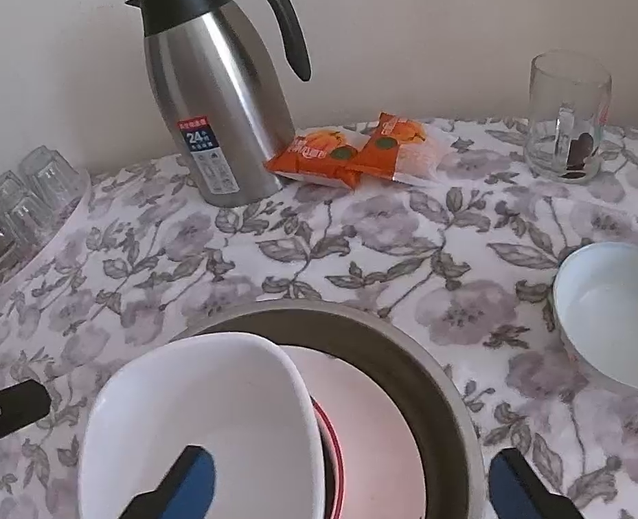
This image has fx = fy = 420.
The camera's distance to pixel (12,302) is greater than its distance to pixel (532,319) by 206 mm.
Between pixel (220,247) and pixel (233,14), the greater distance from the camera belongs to pixel (220,247).
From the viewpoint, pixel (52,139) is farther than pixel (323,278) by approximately 259 mm.
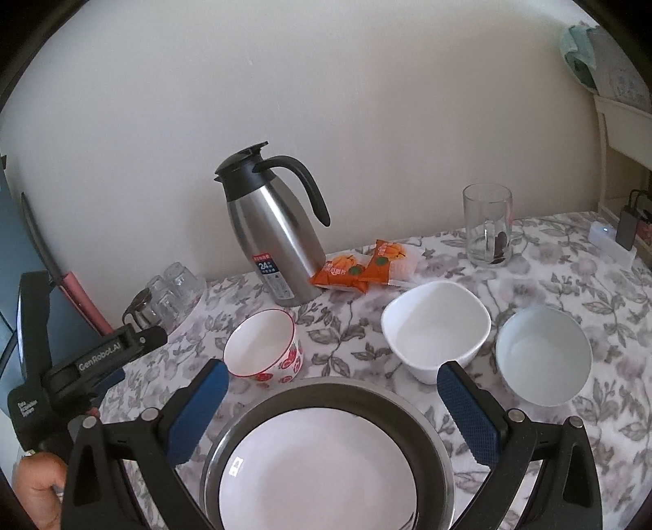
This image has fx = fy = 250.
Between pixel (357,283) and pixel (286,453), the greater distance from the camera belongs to pixel (357,283).
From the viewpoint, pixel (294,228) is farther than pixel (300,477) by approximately 194 mm.
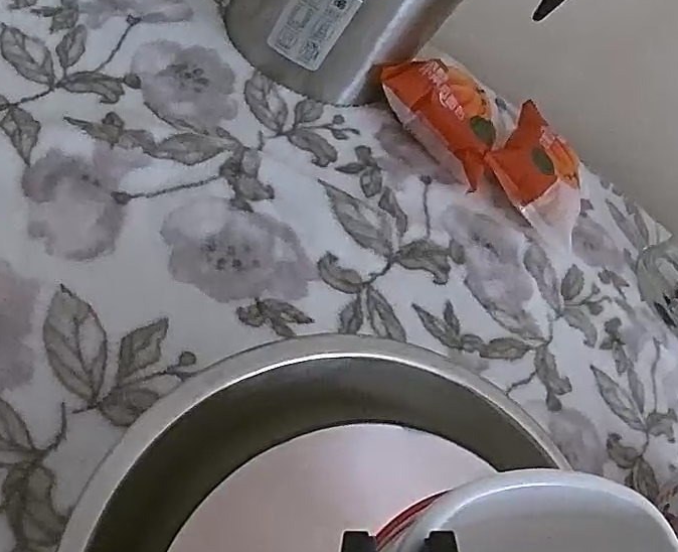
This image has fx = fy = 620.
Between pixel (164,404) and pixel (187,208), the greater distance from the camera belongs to pixel (187,208).
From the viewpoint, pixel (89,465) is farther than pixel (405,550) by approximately 100 mm.
